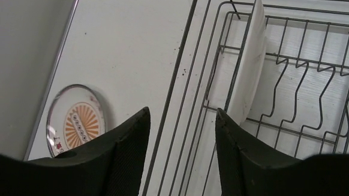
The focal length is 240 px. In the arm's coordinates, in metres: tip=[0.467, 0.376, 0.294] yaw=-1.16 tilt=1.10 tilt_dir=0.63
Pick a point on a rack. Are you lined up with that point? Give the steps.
Rack: at (198, 90)
Spot straight below the gripper: (253, 122)
Offset right in the picture ≈ -0.098 m
Offset up in the picture ≈ 0.060 m
Picture right, in the arm's axes = (cos(yaw), sin(yaw)) = (cos(-1.16), sin(-1.16)) = (0.399, -0.917)
Picture up, in the arm's axes = (-sin(yaw), cos(yaw)) = (0.917, 0.399)
Move = offset right × picture right + offset up × picture up = -0.098 × (0.399, -0.917) + 0.060 × (0.917, 0.399) = (0.016, 0.114) m
New position = tip + move = (0.467, 0.376) + (0.016, 0.114) = (0.483, 0.490) m
Distance to move = √(0.016² + 0.114²) = 0.115 m
Lined up (within 0.02 m)? 0.115 ≥ 0.02, so no
